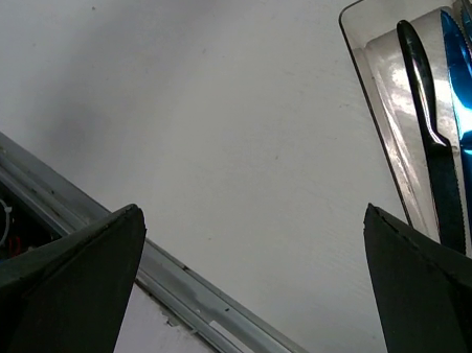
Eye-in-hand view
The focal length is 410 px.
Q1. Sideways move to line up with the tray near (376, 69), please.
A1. 3.6 in right

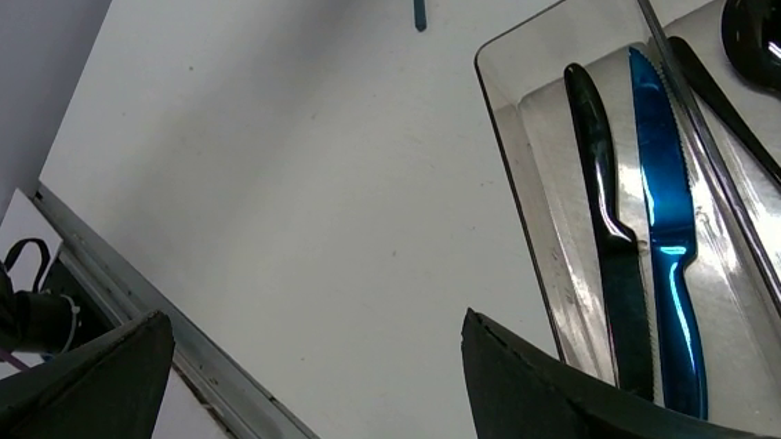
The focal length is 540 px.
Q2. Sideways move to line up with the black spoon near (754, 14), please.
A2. 7.7 in right

